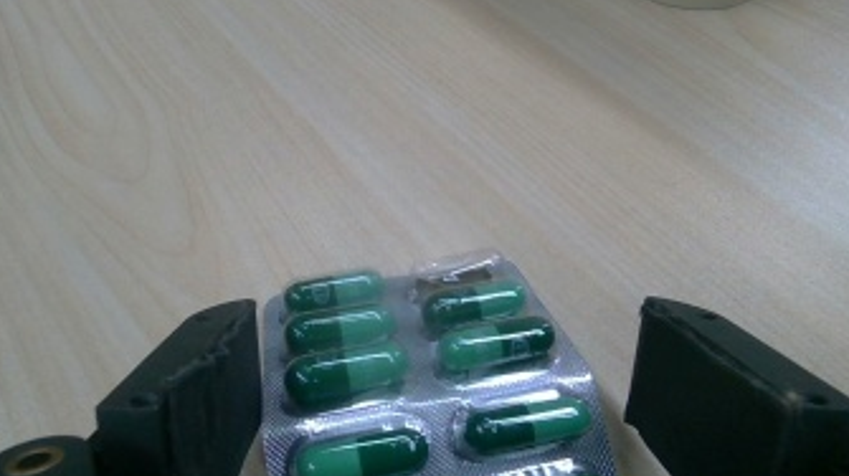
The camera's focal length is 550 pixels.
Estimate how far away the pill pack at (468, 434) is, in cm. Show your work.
Physical size ~ 5.7 cm
Endpoints: (266, 464), (603, 415)
Apparent size = sqrt((603 - 266)**2 + (464 - 415)**2) = 341 px
Distance from the camera = focal length * physical size / apparent size = 550 * 5.7 / 341 = 9.2 cm
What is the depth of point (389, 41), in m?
0.18
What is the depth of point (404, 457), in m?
0.09
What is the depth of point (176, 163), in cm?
15.0
